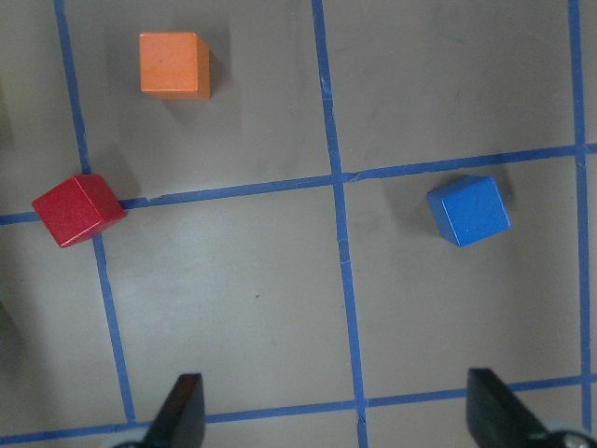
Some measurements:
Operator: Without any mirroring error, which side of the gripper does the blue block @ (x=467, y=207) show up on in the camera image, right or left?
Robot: Right
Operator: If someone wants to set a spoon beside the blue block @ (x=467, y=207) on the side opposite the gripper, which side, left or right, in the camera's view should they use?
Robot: Right
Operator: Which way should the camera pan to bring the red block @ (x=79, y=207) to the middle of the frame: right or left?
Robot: Left
